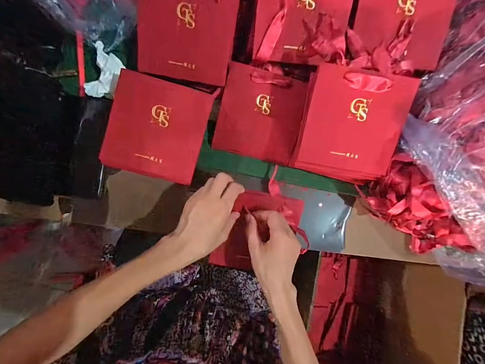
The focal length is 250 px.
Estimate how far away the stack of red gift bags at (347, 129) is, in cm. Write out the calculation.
Opposite edges: (367, 70), (342, 180)
True size ≈ 17.2 cm
Size in pixels = √((367 - 342)² + (180 - 70)²) = 113 px
Depth = focal length · true size / size in pixels = 250 · 17.2 / 113 = 38.1 cm
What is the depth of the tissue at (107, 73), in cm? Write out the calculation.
Opposite edges: (101, 41), (87, 95)
True size ≈ 9.0 cm
Size in pixels = √((101 - 87)² + (95 - 41)²) = 56 px
Depth = focal length · true size / size in pixels = 250 · 9.0 / 56 = 40.2 cm
